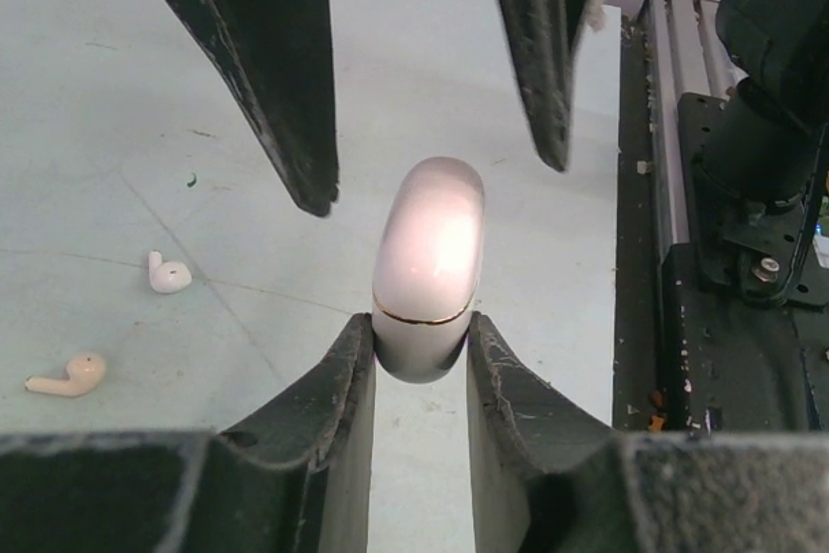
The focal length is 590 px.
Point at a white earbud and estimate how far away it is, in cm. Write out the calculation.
Pixel: (88, 364)
Opposite edges: (43, 392), (105, 362)
Size in pixels = sqrt((105 - 43)^2 + (392 - 362)^2) = 69 px
Physical size: about 2.8 cm
Distance = focal length * physical size / size in pixels = 590 * 2.8 / 69 = 23.9 cm
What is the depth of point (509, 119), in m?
0.420
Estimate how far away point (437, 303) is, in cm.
12.0
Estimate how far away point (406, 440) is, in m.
0.250
